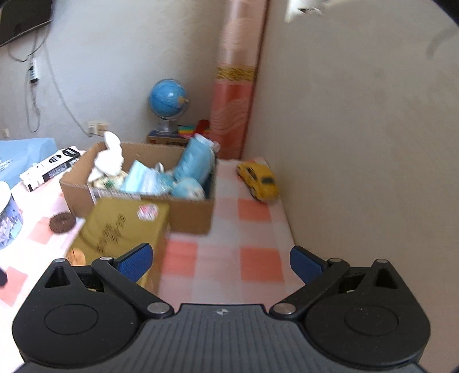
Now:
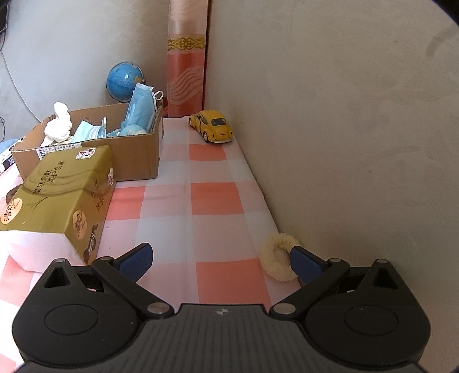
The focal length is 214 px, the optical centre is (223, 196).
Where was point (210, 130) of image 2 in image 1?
[258, 187]
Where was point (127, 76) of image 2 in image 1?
[171, 94]
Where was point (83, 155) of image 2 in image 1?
[145, 214]
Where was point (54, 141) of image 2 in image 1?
[104, 174]
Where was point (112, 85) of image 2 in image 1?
[155, 100]
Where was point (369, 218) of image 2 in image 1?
hidden
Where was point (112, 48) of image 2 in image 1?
[159, 62]
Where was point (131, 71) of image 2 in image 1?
[176, 90]
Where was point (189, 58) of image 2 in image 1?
[236, 90]
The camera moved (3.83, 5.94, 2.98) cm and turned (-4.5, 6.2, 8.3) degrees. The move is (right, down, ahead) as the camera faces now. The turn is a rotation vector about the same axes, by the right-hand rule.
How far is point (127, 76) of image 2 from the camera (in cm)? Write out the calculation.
Same point in image 1: (171, 94)
Lens distortion: too large to triangulate
Depth ≈ 83.0 cm
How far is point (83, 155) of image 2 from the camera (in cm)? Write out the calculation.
Same point in image 1: (145, 214)
Lens distortion: too large to triangulate
Depth ≈ 18.5 cm
